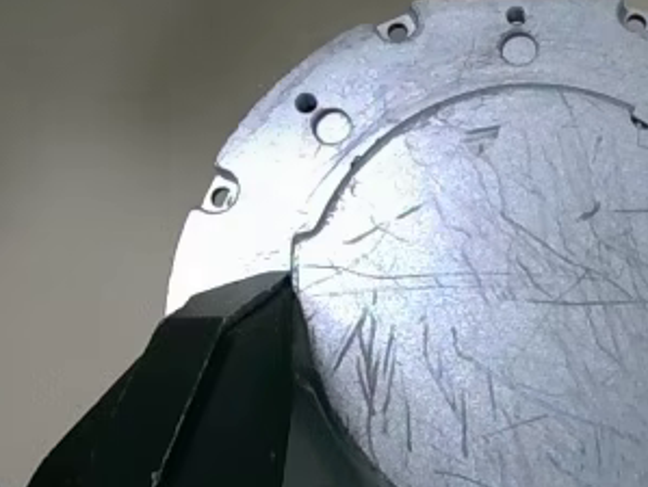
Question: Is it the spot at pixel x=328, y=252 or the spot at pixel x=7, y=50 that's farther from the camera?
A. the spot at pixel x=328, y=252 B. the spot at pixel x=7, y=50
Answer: B. the spot at pixel x=7, y=50

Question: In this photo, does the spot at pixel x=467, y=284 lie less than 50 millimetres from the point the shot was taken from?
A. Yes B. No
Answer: B. No

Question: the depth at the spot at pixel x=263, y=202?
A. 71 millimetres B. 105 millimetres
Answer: B. 105 millimetres

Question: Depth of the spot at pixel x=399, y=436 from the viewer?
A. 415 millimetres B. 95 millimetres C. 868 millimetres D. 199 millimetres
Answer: B. 95 millimetres

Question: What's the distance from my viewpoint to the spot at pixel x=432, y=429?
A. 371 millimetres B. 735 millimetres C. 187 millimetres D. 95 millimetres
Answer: D. 95 millimetres

